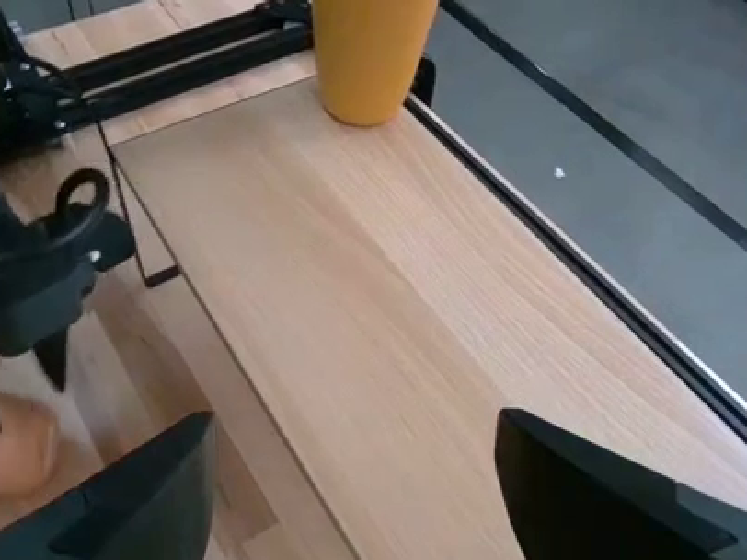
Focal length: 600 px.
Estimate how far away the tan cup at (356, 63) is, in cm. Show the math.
Real size ≈ 6.6 cm
Endpoints: (317, 63), (416, 63)
Apparent size = 416 − 317 = 99 px
Depth = focal length × real size / apparent size = 600 × 6.6 / 99 = 40.0 cm
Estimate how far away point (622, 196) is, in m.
1.80
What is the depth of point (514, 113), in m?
2.01
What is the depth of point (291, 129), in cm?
42.0
